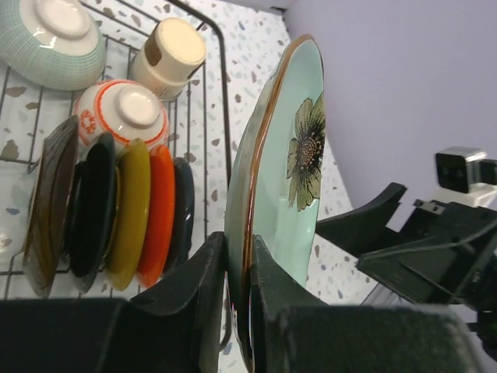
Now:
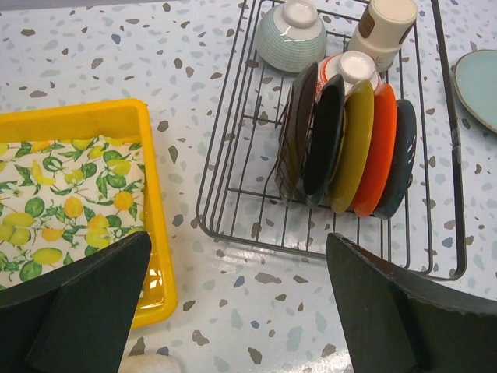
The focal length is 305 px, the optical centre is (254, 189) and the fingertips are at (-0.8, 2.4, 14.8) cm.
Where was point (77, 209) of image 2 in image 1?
out of view
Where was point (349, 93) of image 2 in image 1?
[123, 151]
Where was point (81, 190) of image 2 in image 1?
out of view
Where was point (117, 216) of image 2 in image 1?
out of view
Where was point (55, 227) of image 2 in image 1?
out of view
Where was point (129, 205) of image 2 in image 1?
out of view
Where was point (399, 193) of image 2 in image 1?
[181, 258]
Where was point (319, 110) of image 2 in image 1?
[86, 175]
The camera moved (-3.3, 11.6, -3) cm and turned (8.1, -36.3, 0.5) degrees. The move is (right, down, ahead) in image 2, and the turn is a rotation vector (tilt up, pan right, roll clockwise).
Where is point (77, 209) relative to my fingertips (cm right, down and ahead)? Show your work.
Match in image 1: out of view, so can't triangulate
Depth ~ 33.3 cm
Right of the camera ~ -19.5 cm
Down from the camera ~ 2.2 cm
Offset = (right, down, depth) - fingertips = (-19.5, 2.2, 33.3) - (-0.8, 2.4, 14.8) = (-18.7, -0.2, 18.5) cm
Would the fingertips close on that exact spot? no
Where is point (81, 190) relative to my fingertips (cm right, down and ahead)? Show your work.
Match in image 1: out of view, so can't triangulate
Depth ~ 33.8 cm
Right of the camera ~ -19.4 cm
Down from the camera ~ 0.1 cm
Offset = (right, down, depth) - fingertips = (-19.4, 0.1, 33.8) - (-0.8, 2.4, 14.8) = (-18.6, -2.3, 19.0) cm
Would the fingertips close on that exact spot? no
